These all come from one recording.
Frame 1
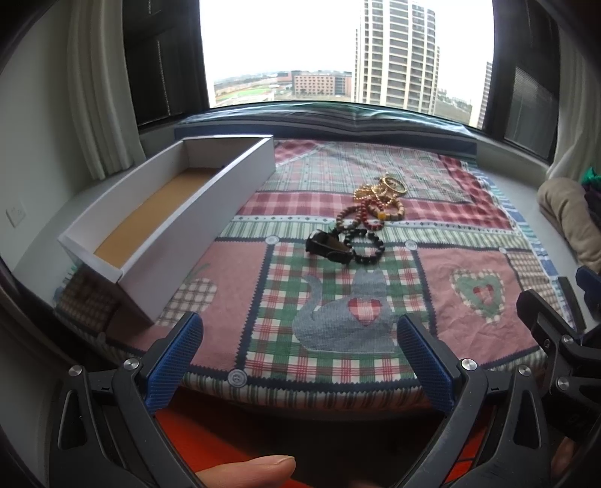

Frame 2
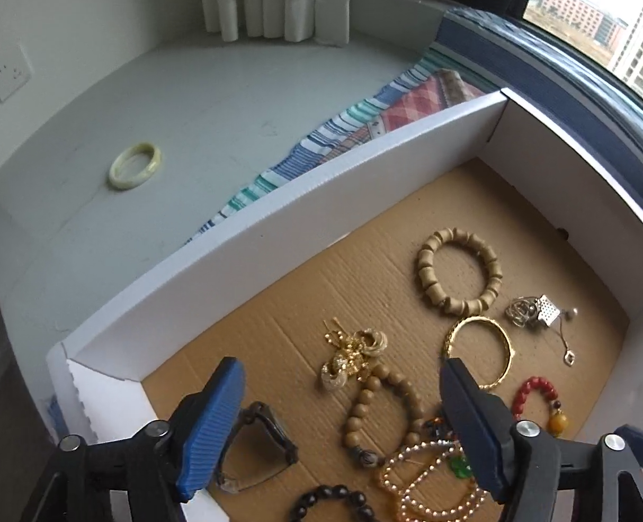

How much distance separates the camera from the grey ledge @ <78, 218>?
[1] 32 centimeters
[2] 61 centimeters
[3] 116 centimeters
1
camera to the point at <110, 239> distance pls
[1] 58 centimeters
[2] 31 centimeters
2
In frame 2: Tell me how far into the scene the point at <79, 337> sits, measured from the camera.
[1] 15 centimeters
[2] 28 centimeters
1
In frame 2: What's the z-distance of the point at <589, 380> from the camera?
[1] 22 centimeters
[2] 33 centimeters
1
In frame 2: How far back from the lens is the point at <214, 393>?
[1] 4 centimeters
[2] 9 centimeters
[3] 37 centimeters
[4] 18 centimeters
2
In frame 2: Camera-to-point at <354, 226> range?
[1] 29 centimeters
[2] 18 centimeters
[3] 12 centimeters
1
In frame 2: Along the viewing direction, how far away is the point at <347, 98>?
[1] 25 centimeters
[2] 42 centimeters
2
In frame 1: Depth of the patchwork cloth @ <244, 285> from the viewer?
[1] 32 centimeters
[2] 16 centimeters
1
